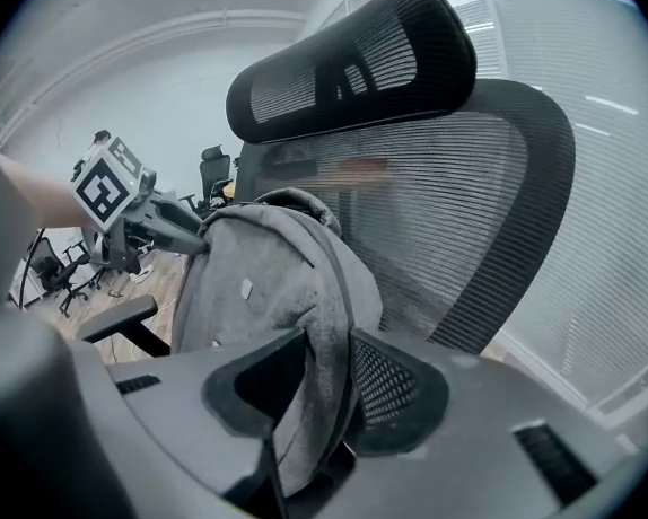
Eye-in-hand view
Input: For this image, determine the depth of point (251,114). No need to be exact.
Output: 22 centimeters
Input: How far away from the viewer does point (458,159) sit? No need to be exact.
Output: 11 centimeters
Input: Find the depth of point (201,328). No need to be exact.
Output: 22 centimeters
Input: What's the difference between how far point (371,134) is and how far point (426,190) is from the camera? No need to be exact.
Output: 2 centimeters
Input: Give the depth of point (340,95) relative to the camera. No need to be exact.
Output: 14 centimeters
